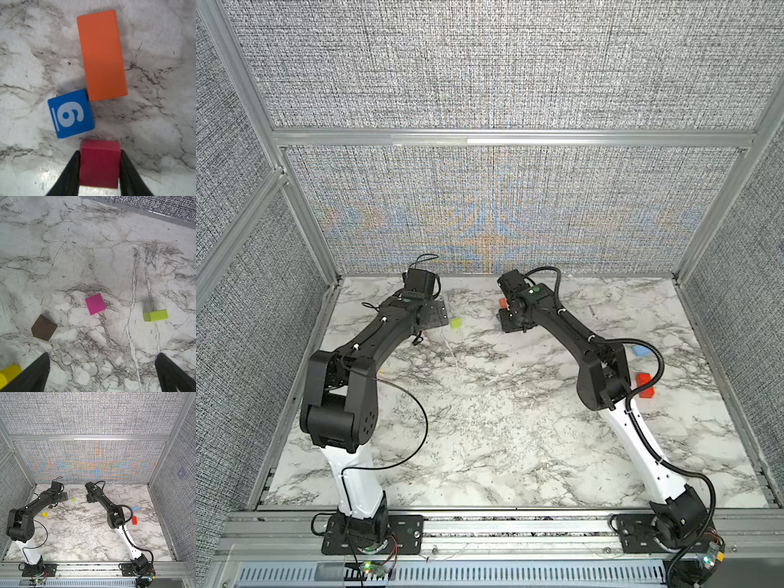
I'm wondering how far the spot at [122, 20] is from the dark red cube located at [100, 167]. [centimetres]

11.4 centimetres

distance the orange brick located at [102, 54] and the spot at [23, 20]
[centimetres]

7.8 centimetres

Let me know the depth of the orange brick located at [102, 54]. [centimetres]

8.1 centimetres

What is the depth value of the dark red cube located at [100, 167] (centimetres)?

8.5 centimetres

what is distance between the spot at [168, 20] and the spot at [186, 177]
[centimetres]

12.9 centimetres

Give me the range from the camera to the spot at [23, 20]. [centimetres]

9.5 centimetres

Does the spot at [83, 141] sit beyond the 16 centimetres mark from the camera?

No

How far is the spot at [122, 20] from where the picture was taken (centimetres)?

9.2 centimetres

